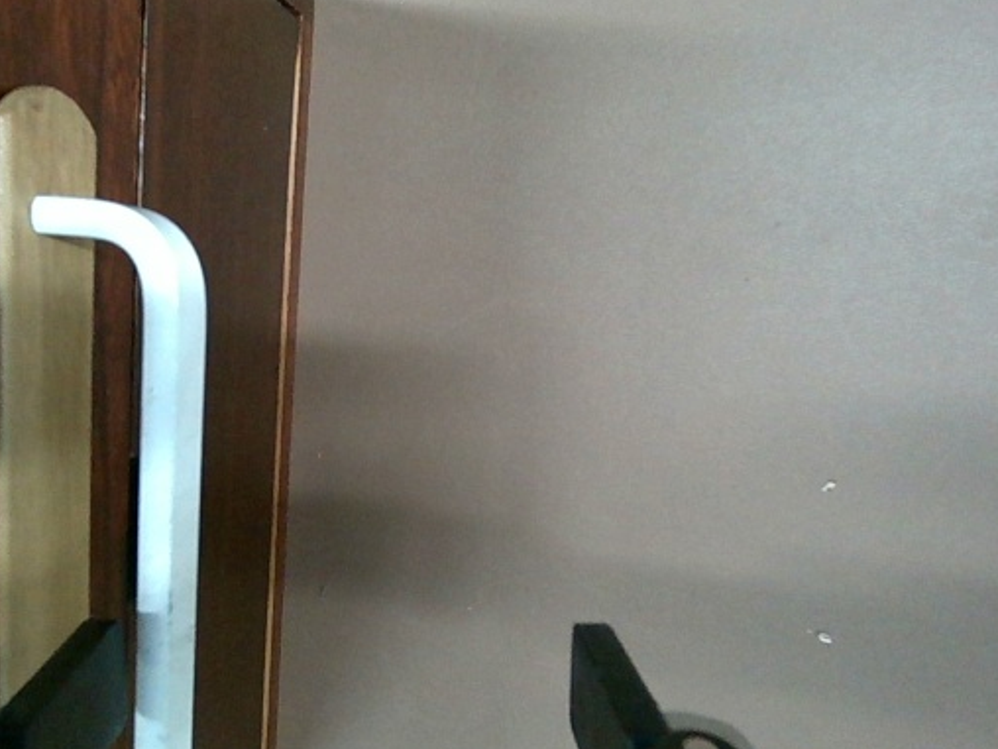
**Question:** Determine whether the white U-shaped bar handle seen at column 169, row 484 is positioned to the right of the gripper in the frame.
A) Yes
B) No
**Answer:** B

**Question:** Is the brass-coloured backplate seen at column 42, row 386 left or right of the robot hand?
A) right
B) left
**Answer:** B

